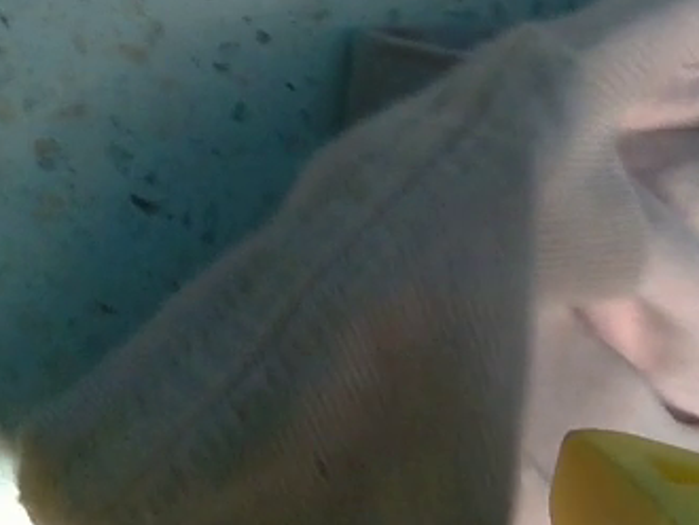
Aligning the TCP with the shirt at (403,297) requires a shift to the right.
